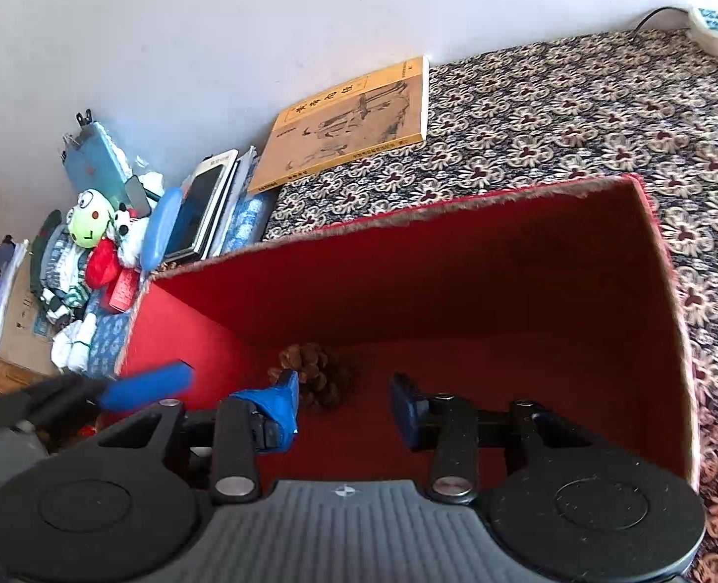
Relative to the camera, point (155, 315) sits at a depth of 9.0 inches.
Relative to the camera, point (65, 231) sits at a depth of 25.3 inches.
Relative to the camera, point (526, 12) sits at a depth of 12.4 inches.
